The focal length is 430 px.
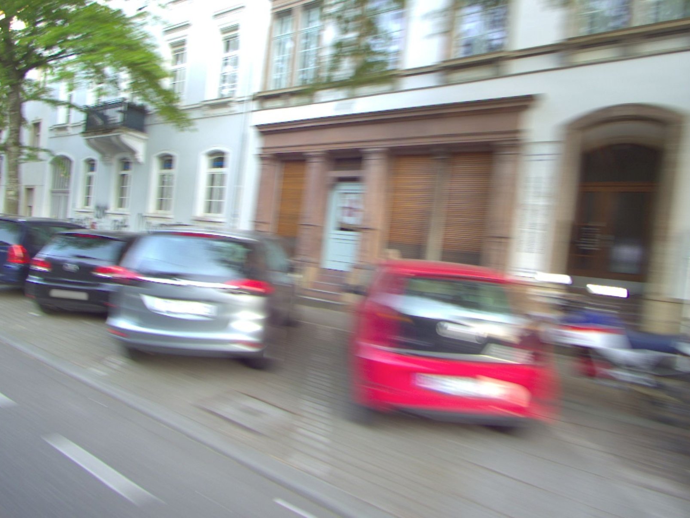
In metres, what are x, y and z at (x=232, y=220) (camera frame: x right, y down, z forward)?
(-3.47, -1.13, 13.07)

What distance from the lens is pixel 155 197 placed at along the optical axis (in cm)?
1544

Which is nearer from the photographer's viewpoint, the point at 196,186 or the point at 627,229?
the point at 627,229

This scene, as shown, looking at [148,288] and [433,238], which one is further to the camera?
[433,238]

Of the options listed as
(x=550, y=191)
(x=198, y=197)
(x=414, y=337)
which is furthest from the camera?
(x=198, y=197)

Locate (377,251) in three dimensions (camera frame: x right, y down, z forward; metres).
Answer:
(0.80, -0.18, 10.40)

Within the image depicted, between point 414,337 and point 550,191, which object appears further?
point 550,191

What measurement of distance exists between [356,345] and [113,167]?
567 inches

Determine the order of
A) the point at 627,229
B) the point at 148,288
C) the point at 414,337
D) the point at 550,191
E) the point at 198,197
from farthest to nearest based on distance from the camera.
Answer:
the point at 198,197 → the point at 627,229 → the point at 550,191 → the point at 148,288 → the point at 414,337

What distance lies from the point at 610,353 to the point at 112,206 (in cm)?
1741

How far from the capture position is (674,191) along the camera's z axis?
7.26m

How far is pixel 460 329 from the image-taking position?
11.3 feet

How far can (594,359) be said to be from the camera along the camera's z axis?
16.0 ft

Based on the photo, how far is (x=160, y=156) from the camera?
15.3 m

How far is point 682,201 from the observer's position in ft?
23.5

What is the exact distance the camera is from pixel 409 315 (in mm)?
3562

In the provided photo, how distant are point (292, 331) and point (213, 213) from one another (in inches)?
297

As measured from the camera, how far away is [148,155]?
15.6 meters

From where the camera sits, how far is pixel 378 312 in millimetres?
3710

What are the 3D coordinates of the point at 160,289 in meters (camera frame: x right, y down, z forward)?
(-1.94, 0.30, 4.44)

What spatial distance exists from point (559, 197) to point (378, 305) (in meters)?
6.02

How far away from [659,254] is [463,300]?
6.80 metres

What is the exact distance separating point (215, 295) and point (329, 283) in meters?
6.75
